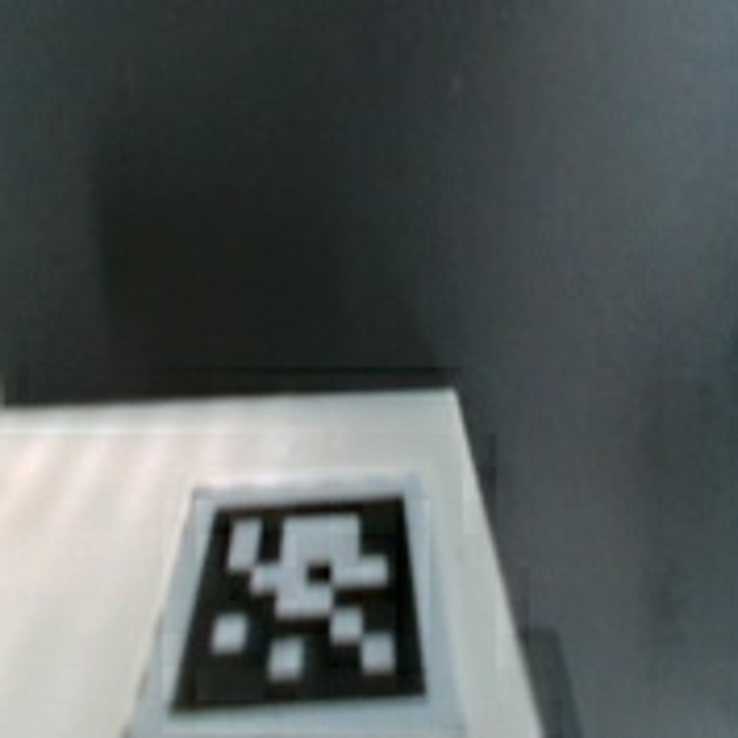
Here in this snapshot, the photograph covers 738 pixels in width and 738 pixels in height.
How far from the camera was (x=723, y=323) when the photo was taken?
8.5 cm

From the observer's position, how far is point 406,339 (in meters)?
0.084

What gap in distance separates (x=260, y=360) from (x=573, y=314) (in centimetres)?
4.0

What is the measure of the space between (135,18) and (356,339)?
3.4cm

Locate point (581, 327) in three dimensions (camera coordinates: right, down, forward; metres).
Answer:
(0.027, -0.003, 0.085)

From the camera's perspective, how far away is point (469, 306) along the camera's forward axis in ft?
0.274

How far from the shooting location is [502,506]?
3.51 inches

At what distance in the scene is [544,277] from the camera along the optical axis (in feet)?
0.273

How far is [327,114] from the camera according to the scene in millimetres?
78

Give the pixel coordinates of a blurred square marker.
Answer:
[302, 610]

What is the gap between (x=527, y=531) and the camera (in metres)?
0.090

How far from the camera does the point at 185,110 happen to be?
78 millimetres

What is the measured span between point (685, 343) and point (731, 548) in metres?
0.019

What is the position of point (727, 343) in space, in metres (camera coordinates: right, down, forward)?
(0.047, -0.002, 0.086)

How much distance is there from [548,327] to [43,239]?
2.48 inches
